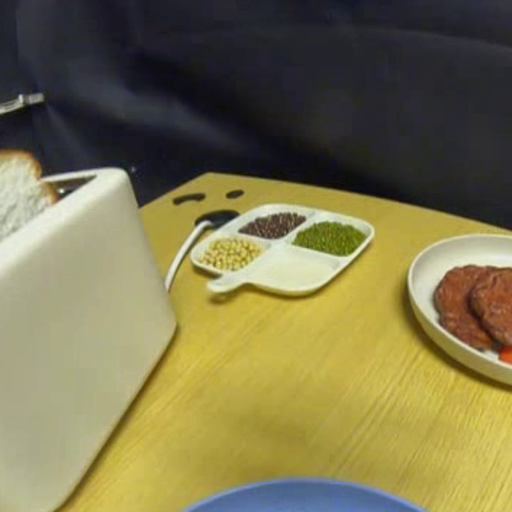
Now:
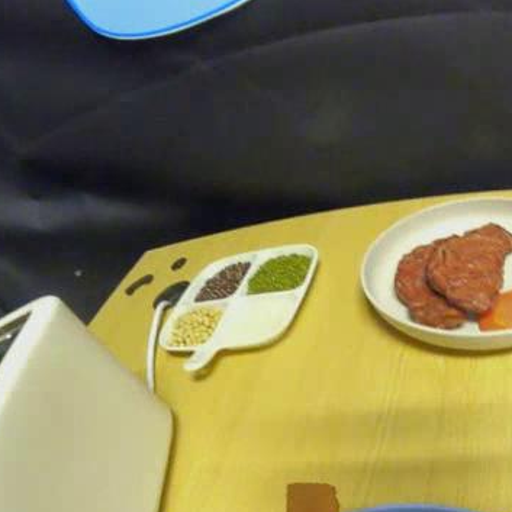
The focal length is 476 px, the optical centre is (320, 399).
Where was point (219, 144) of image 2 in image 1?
[334, 103]
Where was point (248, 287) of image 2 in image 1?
[295, 239]
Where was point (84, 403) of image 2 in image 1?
[105, 283]
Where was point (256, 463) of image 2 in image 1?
[240, 399]
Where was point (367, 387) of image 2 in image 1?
[372, 371]
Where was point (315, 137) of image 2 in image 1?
[426, 131]
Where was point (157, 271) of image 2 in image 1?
[211, 193]
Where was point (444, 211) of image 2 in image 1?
[508, 243]
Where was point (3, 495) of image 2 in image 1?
out of view
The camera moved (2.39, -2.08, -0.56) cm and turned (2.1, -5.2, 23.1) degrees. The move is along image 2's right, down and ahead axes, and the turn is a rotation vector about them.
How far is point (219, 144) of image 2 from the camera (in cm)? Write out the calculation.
Match in image 1: (334, 103)
Lens distortion: too large to triangulate
Estimated depth ~ 52.3 cm
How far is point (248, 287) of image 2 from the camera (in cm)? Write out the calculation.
Match in image 1: (295, 239)
Lens distortion: too large to triangulate
Estimated depth ~ 46.2 cm
